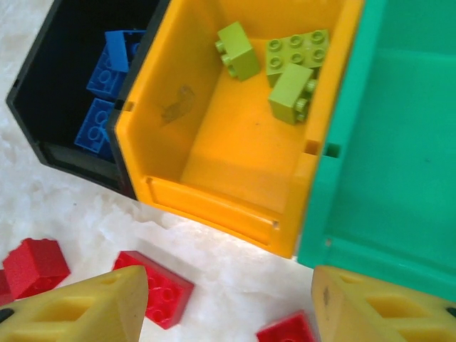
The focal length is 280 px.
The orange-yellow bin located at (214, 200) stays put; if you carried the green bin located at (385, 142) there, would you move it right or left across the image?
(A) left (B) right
A
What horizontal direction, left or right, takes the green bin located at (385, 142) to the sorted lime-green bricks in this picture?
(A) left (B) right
A
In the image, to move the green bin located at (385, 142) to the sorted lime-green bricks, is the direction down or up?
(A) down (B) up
B
